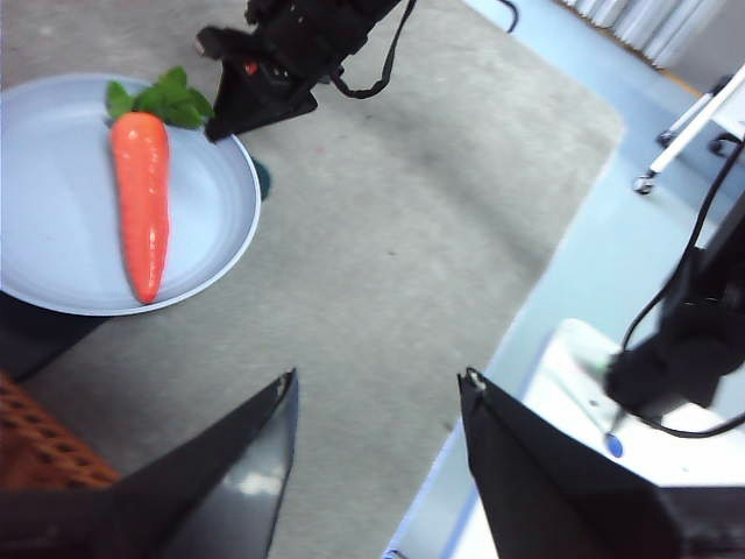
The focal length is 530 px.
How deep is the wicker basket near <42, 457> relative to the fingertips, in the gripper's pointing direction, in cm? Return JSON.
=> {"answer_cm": 9.4}
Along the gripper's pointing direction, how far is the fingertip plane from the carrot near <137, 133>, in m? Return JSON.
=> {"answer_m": 0.303}
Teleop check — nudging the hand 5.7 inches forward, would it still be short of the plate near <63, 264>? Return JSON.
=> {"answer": true}
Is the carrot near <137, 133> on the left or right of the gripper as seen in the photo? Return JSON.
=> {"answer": "left"}
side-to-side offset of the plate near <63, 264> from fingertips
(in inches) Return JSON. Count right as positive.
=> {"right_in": -8.5}
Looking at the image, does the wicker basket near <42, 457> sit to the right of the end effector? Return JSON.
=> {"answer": false}
